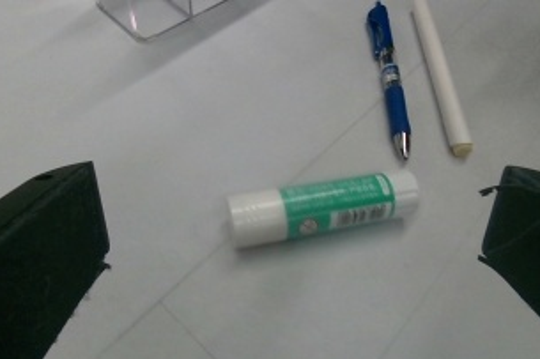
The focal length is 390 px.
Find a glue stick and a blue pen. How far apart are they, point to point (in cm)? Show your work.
Glue stick: pixel (307, 209), depth ≈ 18.2 cm
Blue pen: pixel (379, 30), depth ≈ 27.5 cm
Difference in the image plane ≈ 14.3 cm
Depth difference = 27.5 - 18.2 = 9.3 cm
Straight-line distance = √(difference in the image plane² + depth difference²) = √(14.3² + 9.3²) = 17.1 cm
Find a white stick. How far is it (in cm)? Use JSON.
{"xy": [457, 133], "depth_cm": 23.3}
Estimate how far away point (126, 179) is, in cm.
20.8
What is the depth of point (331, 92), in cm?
25.4
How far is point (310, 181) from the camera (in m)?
0.219
